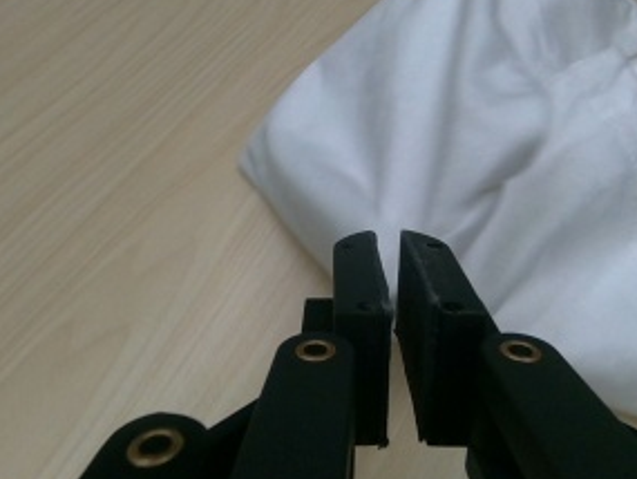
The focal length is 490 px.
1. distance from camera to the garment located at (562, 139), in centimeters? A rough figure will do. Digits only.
15
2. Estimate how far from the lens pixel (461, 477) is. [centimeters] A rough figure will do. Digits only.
14
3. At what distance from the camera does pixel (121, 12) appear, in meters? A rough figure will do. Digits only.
0.31
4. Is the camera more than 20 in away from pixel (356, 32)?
no
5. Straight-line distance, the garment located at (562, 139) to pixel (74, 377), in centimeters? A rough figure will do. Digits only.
19
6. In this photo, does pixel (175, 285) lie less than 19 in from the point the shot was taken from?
yes
